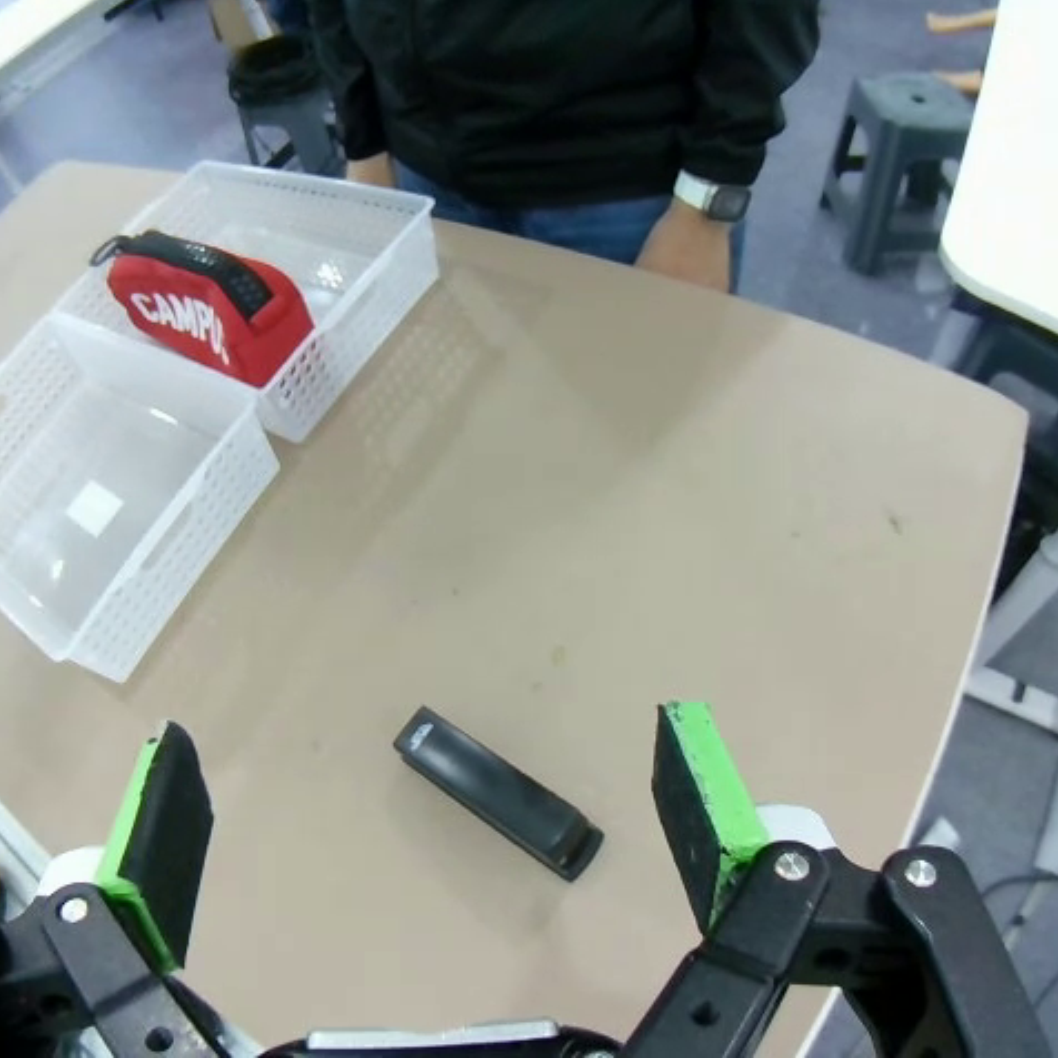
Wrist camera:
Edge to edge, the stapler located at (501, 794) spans 1.3 inches.
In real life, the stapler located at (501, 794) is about 4.7 inches long.
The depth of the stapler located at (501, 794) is 15.3 inches.
